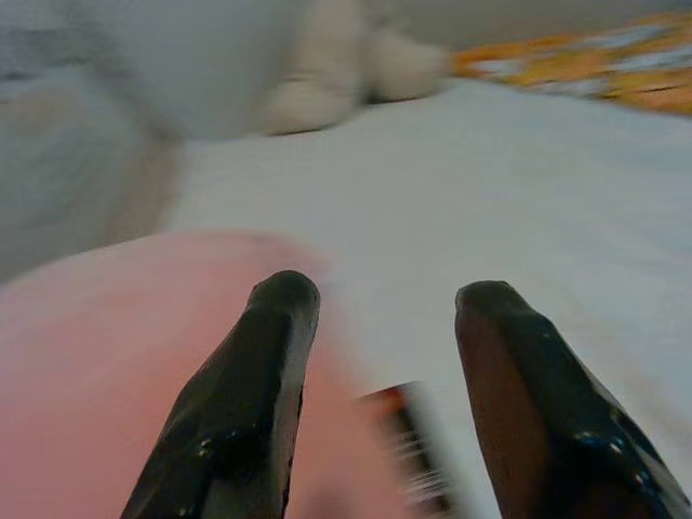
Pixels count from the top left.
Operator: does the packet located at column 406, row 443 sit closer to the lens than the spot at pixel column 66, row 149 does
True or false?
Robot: True
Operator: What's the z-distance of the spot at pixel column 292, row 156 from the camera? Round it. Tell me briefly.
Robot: 88 cm.
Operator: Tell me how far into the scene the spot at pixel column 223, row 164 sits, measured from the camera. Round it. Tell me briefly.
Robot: Somewhere near 91 cm.
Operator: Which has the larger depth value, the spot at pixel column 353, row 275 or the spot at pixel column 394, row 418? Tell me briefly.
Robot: The farther one is the spot at pixel column 353, row 275.
